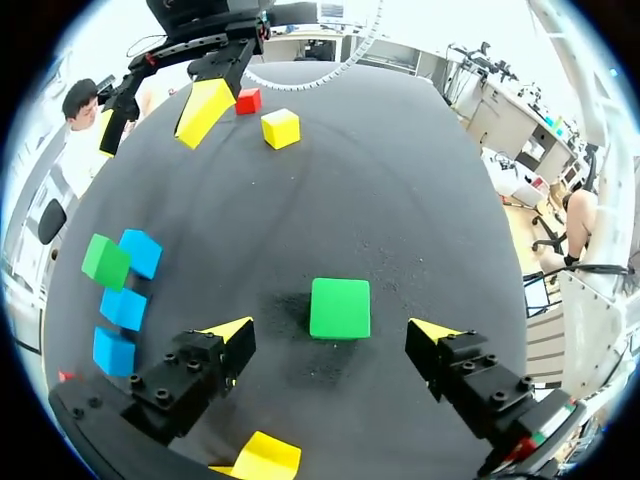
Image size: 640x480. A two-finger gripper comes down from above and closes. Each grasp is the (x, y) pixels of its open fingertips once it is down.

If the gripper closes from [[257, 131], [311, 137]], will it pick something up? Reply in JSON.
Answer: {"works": true}

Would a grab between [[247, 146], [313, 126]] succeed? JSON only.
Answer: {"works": true}

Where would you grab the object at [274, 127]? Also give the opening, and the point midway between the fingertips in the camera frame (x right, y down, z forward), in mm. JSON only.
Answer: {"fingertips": [[259, 144], [302, 127]], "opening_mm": 53, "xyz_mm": [-52, -119, 203]}

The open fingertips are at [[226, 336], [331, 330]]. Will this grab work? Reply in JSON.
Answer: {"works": false, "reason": "finger_hits_object"}

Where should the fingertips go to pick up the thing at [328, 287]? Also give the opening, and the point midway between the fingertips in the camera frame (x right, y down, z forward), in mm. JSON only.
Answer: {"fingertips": [[293, 312], [378, 314]], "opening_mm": 53, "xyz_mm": [4, 43, 125]}

